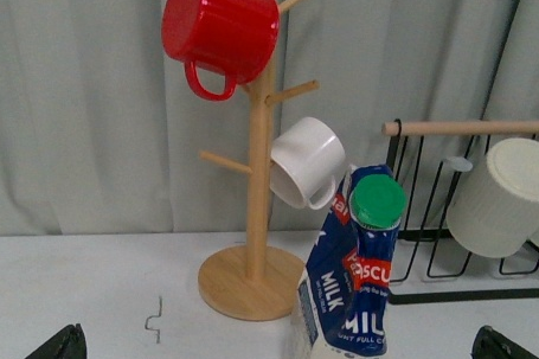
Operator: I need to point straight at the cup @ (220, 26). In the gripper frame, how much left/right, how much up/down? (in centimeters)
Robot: In gripper coordinates, pointing the fingers straight at the cup @ (220, 26) calls for a shift of 1.3 cm left and 2.7 cm up.
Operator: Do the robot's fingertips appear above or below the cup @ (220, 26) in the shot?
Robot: In the shot, the robot's fingertips are below the cup @ (220, 26).
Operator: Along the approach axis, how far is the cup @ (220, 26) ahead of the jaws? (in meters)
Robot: The cup @ (220, 26) lies ahead of the gripper tips, along the gripper axis, by 0.283 m.
